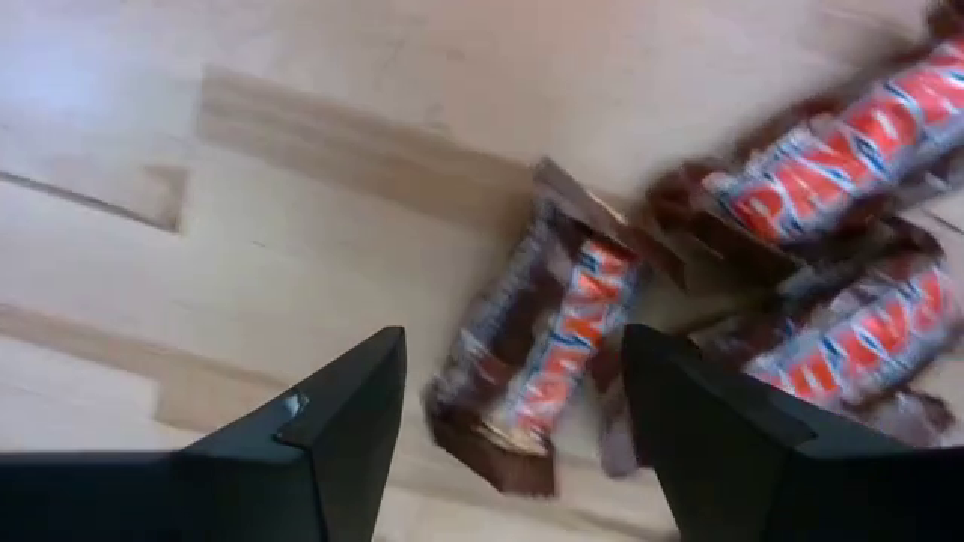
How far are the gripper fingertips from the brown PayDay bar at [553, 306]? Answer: Around 1.1 cm, I'd say.
